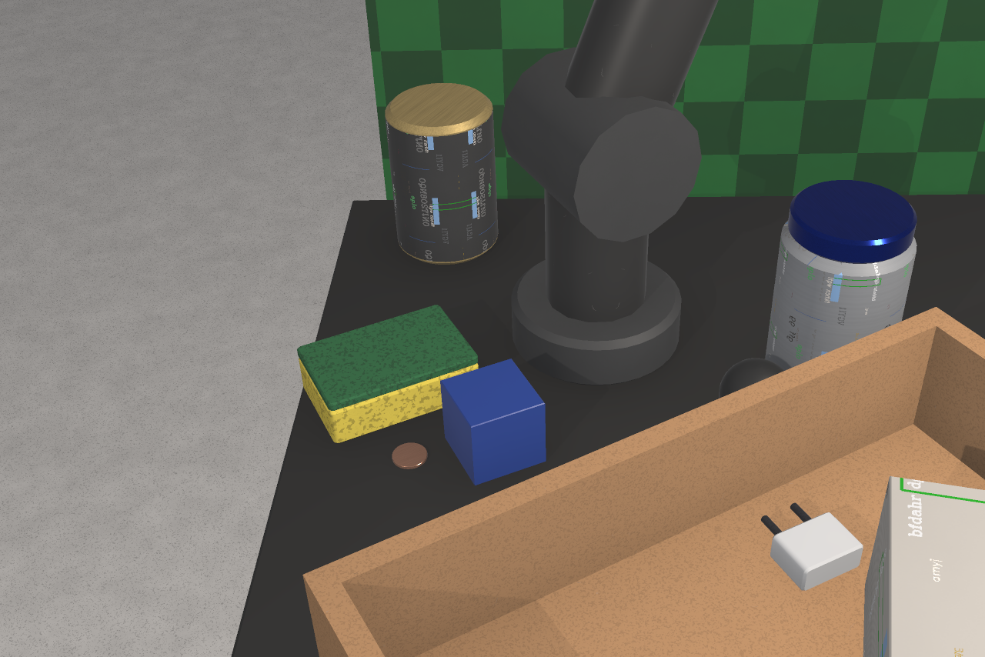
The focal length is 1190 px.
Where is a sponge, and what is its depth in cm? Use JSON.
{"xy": [383, 371], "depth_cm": 70.4}
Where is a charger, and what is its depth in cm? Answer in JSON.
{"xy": [813, 548], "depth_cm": 59.8}
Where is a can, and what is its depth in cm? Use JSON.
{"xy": [443, 172], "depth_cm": 80.0}
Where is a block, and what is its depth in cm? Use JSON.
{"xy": [493, 421], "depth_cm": 64.8}
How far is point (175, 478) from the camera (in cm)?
195.8
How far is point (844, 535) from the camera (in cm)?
60.5
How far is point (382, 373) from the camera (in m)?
0.703
